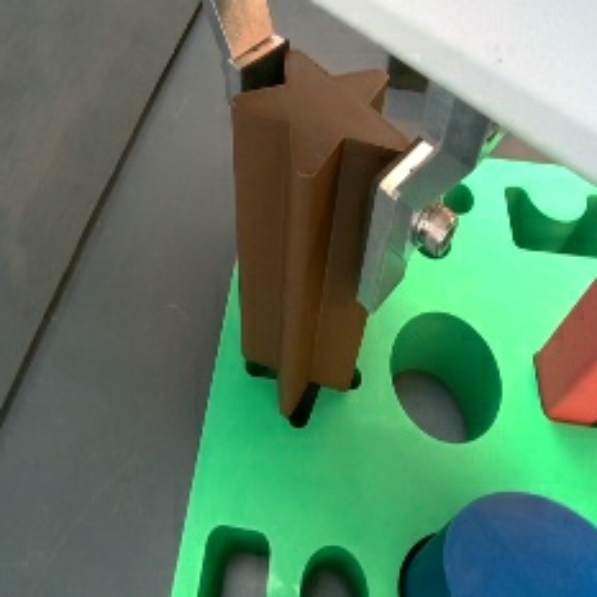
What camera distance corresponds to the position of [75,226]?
0.944ft

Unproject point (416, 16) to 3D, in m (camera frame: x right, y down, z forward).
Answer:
(0.022, -0.039, 0.074)

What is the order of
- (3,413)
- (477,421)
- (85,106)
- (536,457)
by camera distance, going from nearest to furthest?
(536,457) < (477,421) < (3,413) < (85,106)

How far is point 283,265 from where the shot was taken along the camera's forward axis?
14.2 centimetres

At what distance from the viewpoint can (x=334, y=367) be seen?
6.82 inches

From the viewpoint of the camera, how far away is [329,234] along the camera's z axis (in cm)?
13.3

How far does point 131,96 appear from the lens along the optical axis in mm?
343

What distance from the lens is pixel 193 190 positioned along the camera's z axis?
317 millimetres

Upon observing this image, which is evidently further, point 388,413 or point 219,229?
point 219,229

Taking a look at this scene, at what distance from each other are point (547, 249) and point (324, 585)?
0.198 metres

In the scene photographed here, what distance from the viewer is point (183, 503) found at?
8.50 inches

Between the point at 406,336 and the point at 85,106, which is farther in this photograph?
the point at 85,106

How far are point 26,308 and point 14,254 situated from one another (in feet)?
0.091

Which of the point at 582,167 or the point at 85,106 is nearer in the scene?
the point at 582,167

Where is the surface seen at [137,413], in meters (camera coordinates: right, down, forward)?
(-0.097, 0.052, 0.238)

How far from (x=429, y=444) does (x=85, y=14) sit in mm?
354

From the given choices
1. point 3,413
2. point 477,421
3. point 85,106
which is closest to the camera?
point 477,421

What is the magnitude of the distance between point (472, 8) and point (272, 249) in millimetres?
88

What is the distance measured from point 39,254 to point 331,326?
0.219 metres

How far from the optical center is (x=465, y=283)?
0.216 metres

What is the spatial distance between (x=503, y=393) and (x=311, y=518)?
0.100 m

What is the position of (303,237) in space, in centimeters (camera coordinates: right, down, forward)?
(0.1, -1.4, 12.1)

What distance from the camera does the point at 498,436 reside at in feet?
0.588
